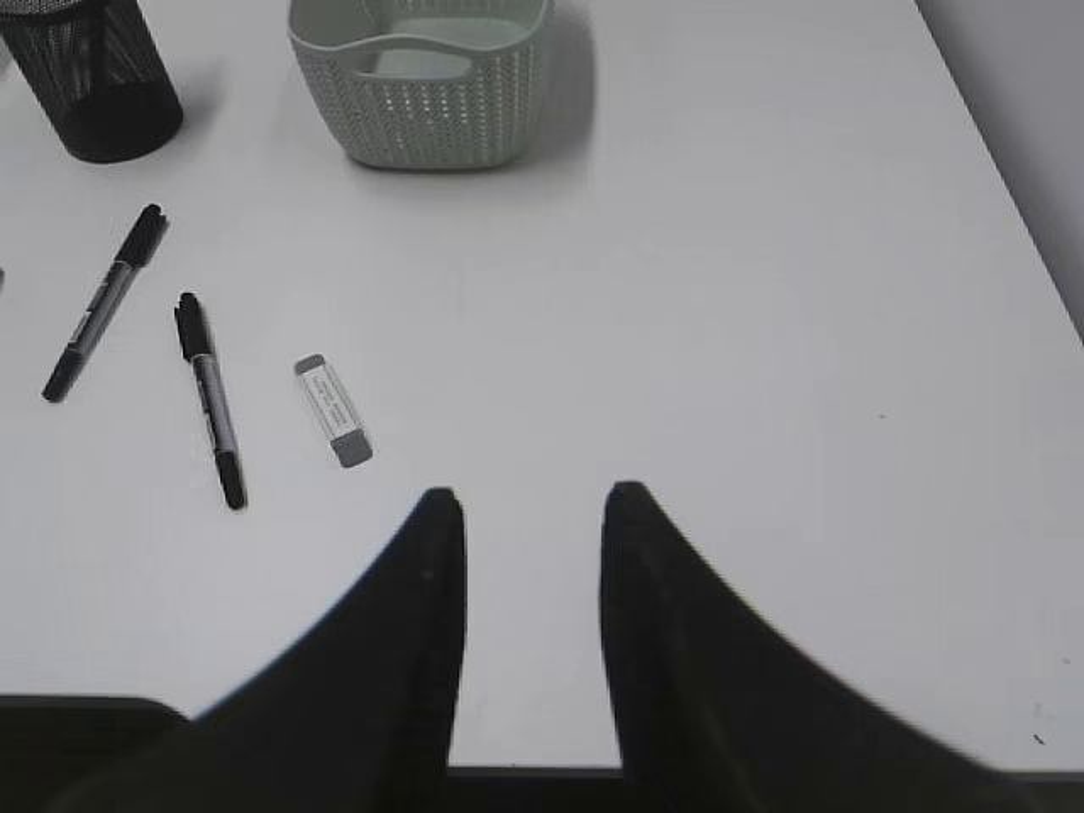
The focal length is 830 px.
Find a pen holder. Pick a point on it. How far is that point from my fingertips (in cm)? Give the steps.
Where the fingertips would meet: pixel (537, 549), depth ≈ 12.1 cm
Pen holder: pixel (88, 60), depth ≈ 47.9 cm
Forward = object depth - fingertip depth = 47.9 - 12.1 = 35.8 cm
Right of the fingertips ≈ -26.0 cm
Down from the fingertips ≈ -20.6 cm
Distance = √(forward² + right² + down²) = √(35.8² + (-26.0)² + (-20.6)²) = 48.8 cm
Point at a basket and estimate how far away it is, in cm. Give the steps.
Location: (419, 83)
Edge pixels: (309, 84), (544, 84)
Size in the image = 544 - 309 = 235 px
Real size ≈ 13.3 cm
Depth = focal length × real size / size in the image = 830 × 13.3 / 235 = 47.0 cm
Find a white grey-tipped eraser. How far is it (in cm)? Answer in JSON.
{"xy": [329, 398], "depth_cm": 39.9}
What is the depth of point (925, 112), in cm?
53.3
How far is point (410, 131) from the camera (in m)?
0.48
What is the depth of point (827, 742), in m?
0.06
